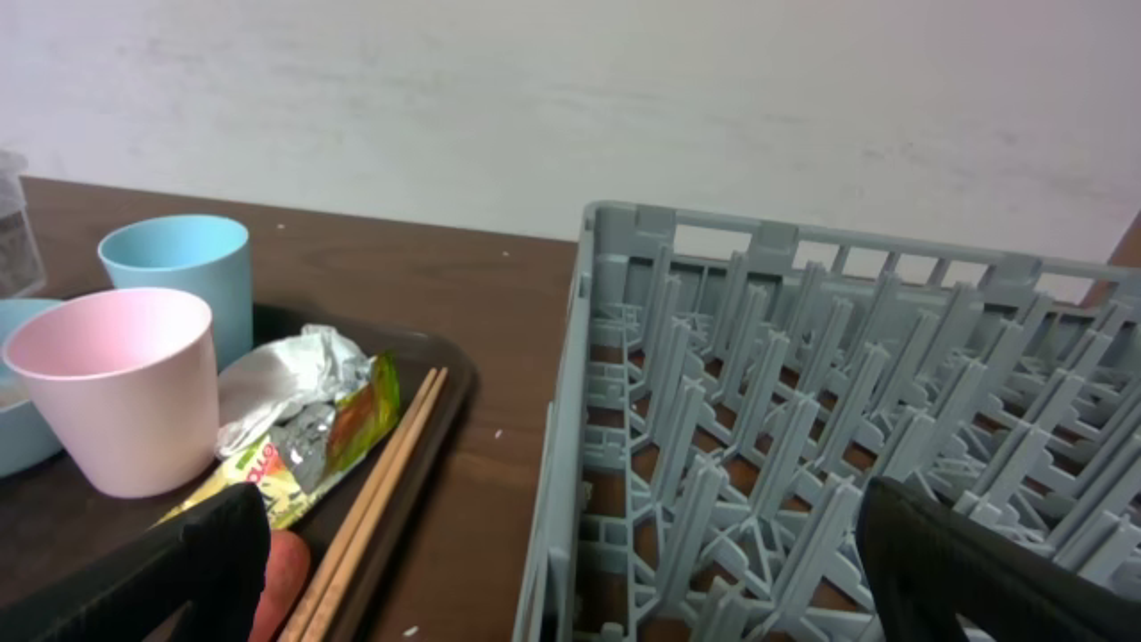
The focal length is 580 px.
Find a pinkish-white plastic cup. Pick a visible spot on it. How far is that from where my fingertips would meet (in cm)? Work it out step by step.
Where the fingertips would meet: at (564, 531), depth ≈ 9.5 cm
Pinkish-white plastic cup: at (90, 380), depth ≈ 23.5 cm
Ahead = object depth - fingertip depth = 23.5 - 9.5 = 14.0 cm
Right of the fingertips ≈ -19.5 cm
Down from the fingertips ≈ -0.9 cm
Straight-line distance = √(ahead² + right² + down²) = √(14.0² + (-19.5)² + (-0.9)²) = 24.0 cm
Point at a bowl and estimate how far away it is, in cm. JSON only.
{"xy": [29, 444], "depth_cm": 27.5}
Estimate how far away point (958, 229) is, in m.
0.585
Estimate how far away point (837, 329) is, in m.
0.376
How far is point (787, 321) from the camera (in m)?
0.436
